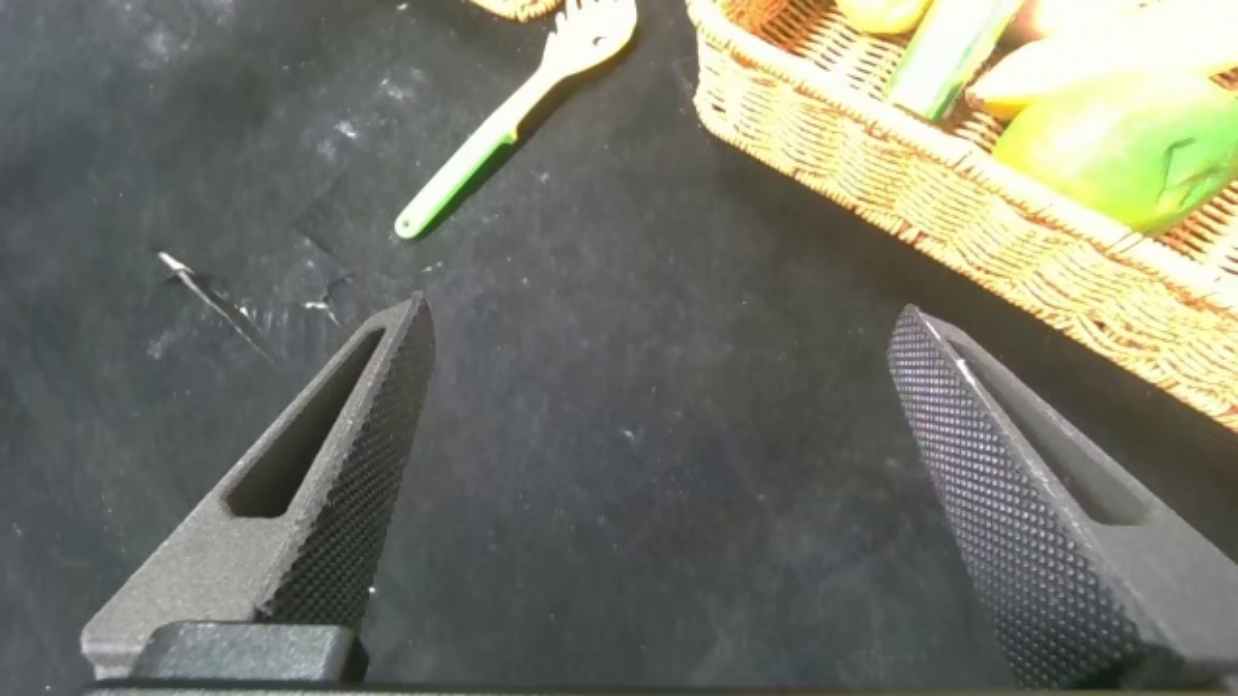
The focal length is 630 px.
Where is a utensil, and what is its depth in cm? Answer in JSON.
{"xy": [587, 41], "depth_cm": 33.8}
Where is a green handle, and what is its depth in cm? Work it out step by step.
Location: (492, 136)
Edges: (398, 233), (548, 83)
Apparent span = sqrt((548 - 398)**2 + (233 - 83)**2) = 212 px
Real span ~ 11.1 cm
Distance = focal length * real span / apparent span = 630 * 11.1 / 212 = 33.0 cm
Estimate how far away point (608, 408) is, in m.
0.280
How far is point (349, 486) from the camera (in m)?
0.085
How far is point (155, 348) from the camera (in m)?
0.331
